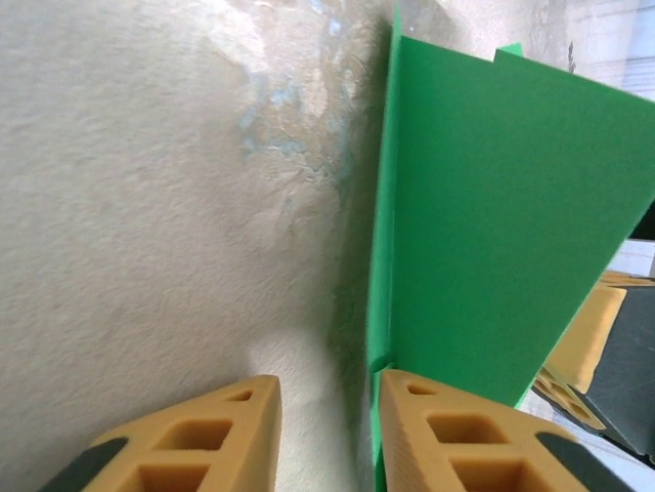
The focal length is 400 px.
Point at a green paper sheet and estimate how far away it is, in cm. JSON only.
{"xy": [517, 163], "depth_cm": 9.5}
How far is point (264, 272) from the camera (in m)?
0.094
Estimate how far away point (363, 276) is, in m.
0.127
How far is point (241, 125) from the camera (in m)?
0.082
